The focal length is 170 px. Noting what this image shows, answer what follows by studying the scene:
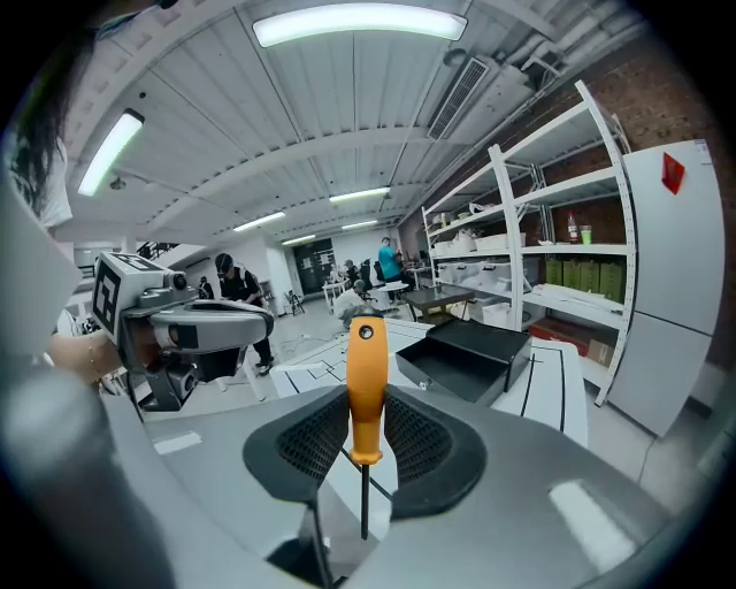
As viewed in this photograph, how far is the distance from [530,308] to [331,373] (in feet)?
7.38

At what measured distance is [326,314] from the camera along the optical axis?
14.630ft

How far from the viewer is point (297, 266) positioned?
548.6 cm

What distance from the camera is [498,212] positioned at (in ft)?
4.73

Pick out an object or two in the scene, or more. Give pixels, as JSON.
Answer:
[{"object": "screwdriver", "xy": [366, 387]}]

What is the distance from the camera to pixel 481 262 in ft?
5.83

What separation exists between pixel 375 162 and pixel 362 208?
90.53 inches

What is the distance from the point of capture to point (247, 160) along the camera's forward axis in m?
1.77

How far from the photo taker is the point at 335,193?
12.166 ft

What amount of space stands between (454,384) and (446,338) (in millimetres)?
121

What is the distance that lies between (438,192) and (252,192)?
389.6 cm

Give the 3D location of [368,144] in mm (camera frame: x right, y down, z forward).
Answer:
(7, -2068, 1890)

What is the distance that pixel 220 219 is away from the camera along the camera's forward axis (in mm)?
3043

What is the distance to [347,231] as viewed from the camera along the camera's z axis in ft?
17.27

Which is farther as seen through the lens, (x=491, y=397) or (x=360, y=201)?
(x=360, y=201)

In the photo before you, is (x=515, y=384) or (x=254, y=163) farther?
(x=254, y=163)

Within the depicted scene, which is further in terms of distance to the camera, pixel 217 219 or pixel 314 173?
pixel 217 219

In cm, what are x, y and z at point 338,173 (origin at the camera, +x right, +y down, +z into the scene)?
(-55.2, -235.7, 284.3)
